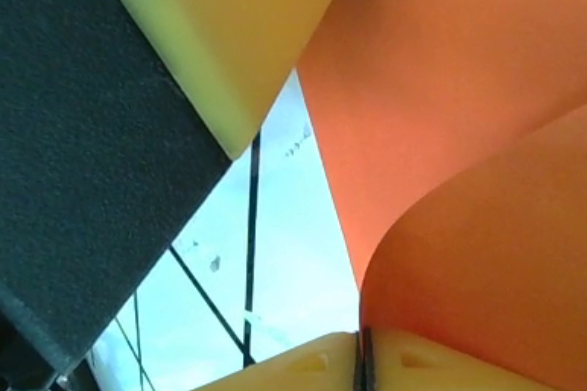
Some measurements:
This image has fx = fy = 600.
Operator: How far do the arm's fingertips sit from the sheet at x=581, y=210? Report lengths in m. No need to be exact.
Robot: Roughly 0.04 metres.
